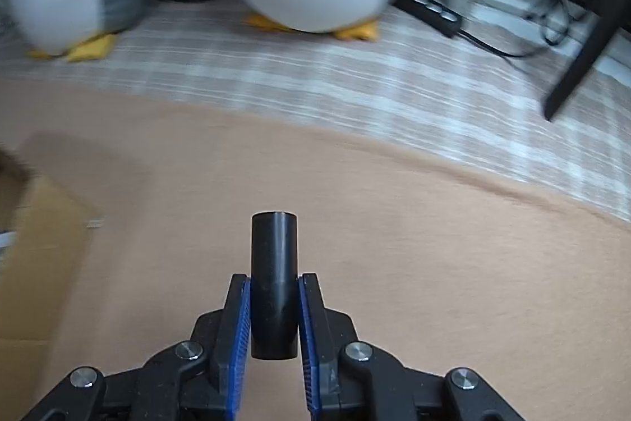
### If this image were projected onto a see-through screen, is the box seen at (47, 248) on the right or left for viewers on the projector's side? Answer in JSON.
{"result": "left"}

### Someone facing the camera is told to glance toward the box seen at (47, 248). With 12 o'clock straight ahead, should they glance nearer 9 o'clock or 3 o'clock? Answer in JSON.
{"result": "3 o'clock"}

